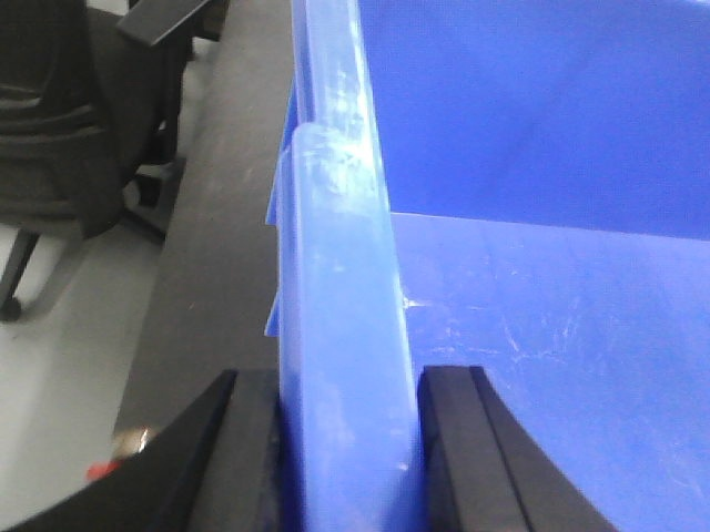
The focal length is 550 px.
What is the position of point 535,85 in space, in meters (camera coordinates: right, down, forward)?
(0.088, -0.072, 0.252)

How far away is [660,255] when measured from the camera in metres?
0.367

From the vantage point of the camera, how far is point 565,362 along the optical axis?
1.029 ft

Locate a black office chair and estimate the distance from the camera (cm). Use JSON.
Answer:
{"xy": [56, 111], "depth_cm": 85.0}

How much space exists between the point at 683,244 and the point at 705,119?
125mm

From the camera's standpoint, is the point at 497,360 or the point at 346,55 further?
the point at 497,360

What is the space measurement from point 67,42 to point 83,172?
0.862ft

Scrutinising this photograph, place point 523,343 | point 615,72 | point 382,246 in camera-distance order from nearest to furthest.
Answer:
point 382,246, point 615,72, point 523,343

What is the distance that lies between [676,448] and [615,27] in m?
0.230

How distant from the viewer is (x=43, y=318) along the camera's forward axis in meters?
1.419

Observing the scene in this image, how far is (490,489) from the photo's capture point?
0.231 ft

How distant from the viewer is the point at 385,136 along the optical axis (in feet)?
0.902

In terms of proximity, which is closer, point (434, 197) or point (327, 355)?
point (327, 355)

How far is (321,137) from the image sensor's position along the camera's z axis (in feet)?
0.409

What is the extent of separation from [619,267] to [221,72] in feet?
1.878

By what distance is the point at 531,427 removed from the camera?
0.977 feet

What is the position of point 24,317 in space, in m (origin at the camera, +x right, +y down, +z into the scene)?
(-0.812, 0.191, 1.410)

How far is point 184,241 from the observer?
0.564 meters
